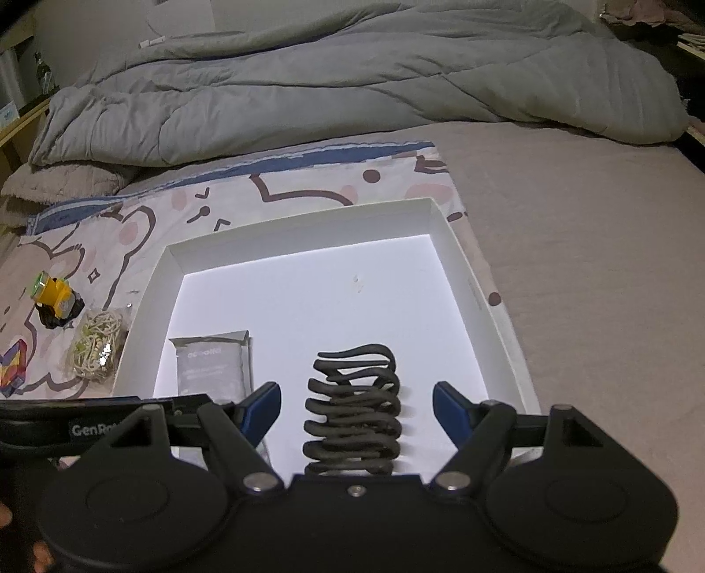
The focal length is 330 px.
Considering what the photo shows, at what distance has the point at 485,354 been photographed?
9.77 inches

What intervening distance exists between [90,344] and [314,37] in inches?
35.44

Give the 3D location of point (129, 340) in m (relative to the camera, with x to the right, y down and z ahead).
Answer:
(-0.219, 0.033, 0.255)

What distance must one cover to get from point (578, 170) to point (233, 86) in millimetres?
719

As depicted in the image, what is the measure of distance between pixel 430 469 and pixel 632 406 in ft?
0.674

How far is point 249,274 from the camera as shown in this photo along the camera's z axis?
14.00 inches

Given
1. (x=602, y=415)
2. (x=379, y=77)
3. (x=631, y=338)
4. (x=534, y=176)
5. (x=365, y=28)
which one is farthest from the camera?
(x=365, y=28)

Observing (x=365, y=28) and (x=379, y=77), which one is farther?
(x=365, y=28)

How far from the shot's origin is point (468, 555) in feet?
0.122

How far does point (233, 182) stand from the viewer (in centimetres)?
45.0

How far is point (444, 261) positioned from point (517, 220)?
15.3 cm

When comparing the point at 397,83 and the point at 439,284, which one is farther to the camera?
the point at 397,83

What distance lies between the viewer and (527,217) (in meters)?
0.390

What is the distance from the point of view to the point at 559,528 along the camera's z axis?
0.122ft

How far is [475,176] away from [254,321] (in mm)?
384

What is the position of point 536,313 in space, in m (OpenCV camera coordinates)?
(0.180, 0.008, 0.299)

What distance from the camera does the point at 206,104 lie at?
21.84 inches

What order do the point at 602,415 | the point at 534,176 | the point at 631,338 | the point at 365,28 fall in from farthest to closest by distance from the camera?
the point at 365,28, the point at 534,176, the point at 631,338, the point at 602,415

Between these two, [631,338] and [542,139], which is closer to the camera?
[631,338]

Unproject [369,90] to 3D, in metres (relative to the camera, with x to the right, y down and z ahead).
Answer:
(0.018, -0.423, 0.544)

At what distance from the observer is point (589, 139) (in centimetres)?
54.2

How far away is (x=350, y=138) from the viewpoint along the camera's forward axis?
22.42 inches

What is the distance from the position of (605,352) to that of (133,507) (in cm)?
35.9
